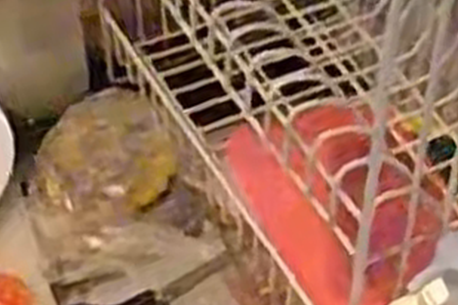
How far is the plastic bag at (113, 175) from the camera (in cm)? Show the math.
Opposite edges: (118, 88), (118, 279)
True size ≈ 15.3 cm
Apparent size = 279 - 88 = 191 px
Focal length ≈ 1020 px
Distance from the camera = focal length × true size / apparent size = 1020 × 15.3 / 191 = 81.7 cm
